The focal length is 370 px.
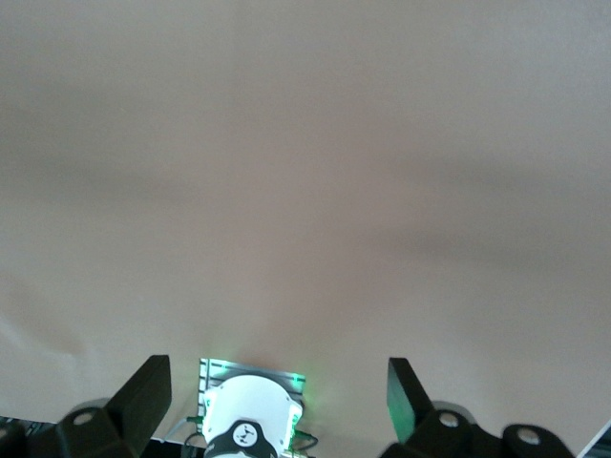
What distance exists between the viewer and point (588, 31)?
1.343ft

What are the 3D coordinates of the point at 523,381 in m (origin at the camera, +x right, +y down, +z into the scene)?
(0.382, 0.267, 0.648)

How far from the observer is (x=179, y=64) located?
0.450 m

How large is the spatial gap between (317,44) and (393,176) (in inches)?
7.50

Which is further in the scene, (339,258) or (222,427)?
(222,427)

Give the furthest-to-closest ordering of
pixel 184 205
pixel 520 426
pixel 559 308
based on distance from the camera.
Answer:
pixel 559 308, pixel 184 205, pixel 520 426

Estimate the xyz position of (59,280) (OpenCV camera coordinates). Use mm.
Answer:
(-413, 83, 609)

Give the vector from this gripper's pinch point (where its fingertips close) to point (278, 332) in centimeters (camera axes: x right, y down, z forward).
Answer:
(-4.0, 11.5, 46.8)

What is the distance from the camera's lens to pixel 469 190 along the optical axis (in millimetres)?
499

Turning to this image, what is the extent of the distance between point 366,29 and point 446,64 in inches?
4.06

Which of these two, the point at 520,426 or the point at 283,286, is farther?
the point at 283,286

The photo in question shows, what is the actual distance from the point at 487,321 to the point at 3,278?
804mm

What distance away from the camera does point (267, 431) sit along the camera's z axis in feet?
1.999

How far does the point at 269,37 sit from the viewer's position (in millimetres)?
431

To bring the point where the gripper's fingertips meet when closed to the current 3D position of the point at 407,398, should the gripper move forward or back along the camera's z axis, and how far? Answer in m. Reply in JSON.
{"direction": "back", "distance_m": 0.046}

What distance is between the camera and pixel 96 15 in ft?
1.415

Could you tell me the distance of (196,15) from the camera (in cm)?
42.5

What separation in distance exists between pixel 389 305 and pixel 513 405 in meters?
0.331

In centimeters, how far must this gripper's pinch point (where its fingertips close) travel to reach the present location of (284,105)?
37.1

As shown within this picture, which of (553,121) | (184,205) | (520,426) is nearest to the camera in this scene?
(520,426)

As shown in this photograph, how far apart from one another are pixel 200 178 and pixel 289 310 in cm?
25.4

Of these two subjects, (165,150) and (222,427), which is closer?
(165,150)

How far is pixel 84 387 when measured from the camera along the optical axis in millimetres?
725

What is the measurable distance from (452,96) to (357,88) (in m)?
0.116

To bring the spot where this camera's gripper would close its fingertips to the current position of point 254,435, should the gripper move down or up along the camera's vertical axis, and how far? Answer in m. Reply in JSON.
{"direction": "down", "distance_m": 0.267}

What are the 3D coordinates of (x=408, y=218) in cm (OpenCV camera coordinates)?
(14.2, -1.8, 52.3)

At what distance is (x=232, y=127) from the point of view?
480mm
